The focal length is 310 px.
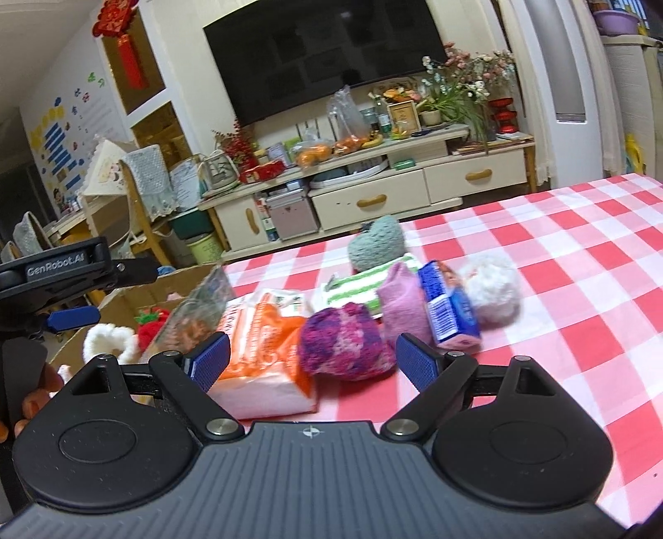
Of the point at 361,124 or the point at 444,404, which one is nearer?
the point at 444,404

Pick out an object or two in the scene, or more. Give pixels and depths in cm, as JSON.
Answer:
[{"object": "purple-and-pink knitted ball", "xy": [344, 340], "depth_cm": 23.8}, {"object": "blue packet", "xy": [447, 311], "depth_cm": 21.6}, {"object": "tissue pack", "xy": [265, 353], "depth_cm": 24.3}, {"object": "green-and-white striped cloth", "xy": [364, 285], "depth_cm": 34.5}, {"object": "white fluffy ball", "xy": [492, 290], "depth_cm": 23.3}]

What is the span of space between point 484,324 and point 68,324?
0.343m

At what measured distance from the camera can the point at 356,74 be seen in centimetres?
128.2

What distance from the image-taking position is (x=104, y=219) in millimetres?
1361

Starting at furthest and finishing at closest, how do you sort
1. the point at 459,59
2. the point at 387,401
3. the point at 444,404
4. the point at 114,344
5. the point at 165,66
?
the point at 165,66 > the point at 459,59 > the point at 114,344 > the point at 387,401 > the point at 444,404

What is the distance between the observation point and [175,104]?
1.521m

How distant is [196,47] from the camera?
1.343 meters

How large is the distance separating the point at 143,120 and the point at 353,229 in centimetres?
148.5

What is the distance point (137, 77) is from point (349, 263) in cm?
188.8

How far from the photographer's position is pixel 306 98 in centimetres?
138.3

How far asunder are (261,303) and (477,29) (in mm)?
1687

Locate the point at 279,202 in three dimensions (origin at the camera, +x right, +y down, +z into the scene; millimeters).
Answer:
(-163, -275, 1399)

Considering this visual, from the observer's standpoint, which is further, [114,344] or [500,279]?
[114,344]

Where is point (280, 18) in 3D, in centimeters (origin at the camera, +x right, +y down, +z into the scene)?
(-17.1, -121.3, 118.0)

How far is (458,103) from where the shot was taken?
1175mm

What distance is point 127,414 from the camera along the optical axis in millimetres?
52

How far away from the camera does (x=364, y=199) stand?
52.31 inches
